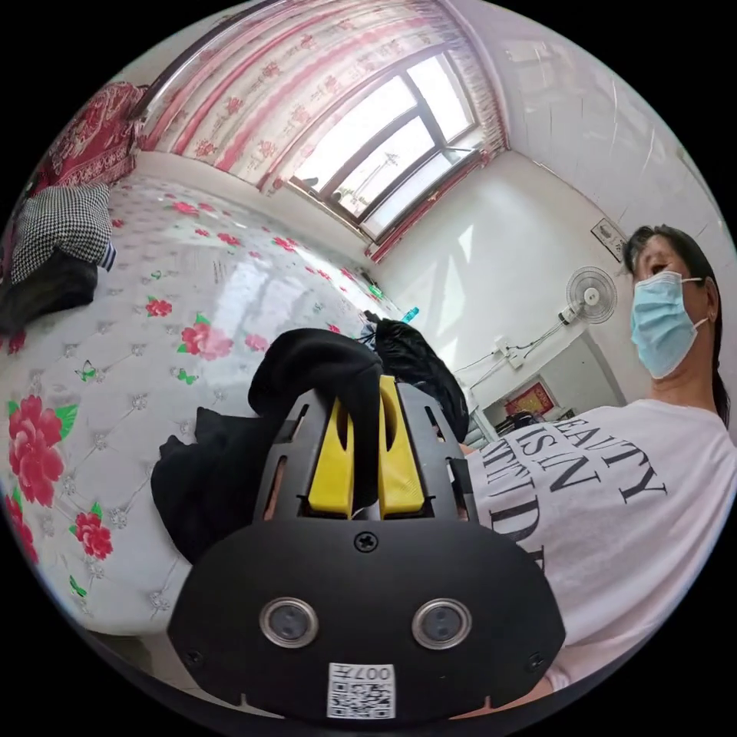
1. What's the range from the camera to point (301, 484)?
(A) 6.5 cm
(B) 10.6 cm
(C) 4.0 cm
(A)
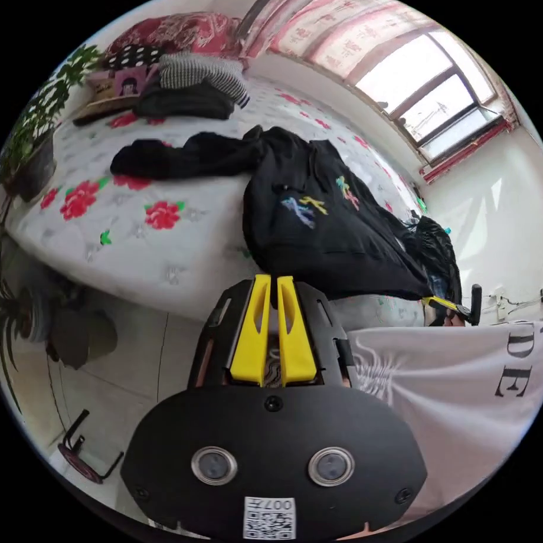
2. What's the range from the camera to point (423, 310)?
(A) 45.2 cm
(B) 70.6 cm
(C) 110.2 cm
(B)
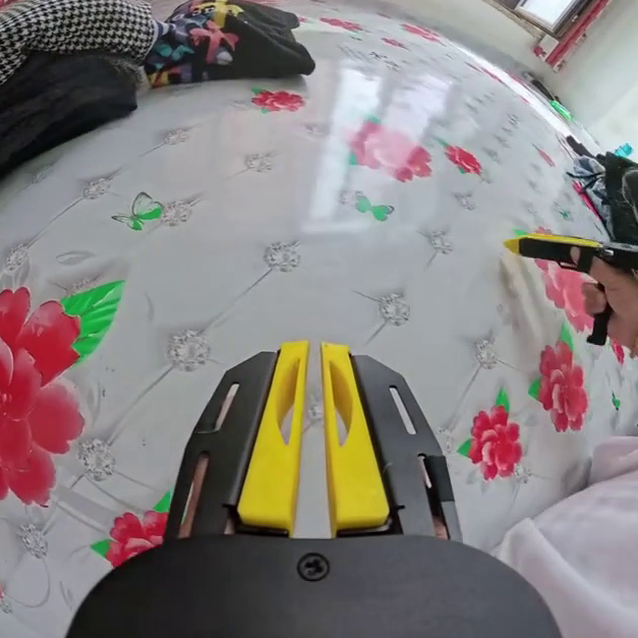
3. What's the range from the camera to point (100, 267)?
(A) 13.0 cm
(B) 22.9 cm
(B)
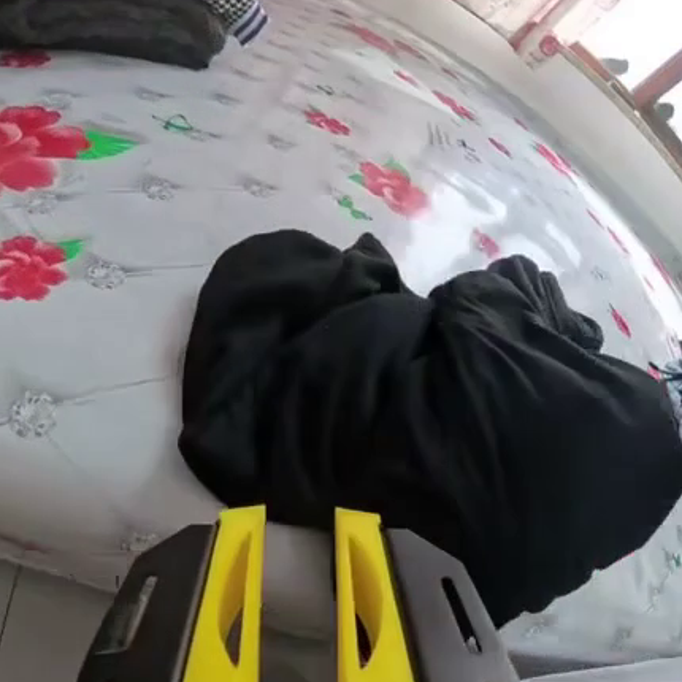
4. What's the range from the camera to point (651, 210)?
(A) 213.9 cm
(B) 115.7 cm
(A)
